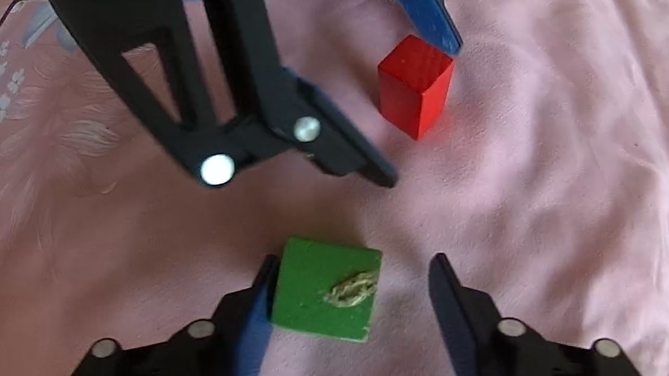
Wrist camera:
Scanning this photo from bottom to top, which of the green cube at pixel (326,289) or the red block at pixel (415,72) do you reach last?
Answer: the red block
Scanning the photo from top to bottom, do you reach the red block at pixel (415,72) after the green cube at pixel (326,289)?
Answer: no
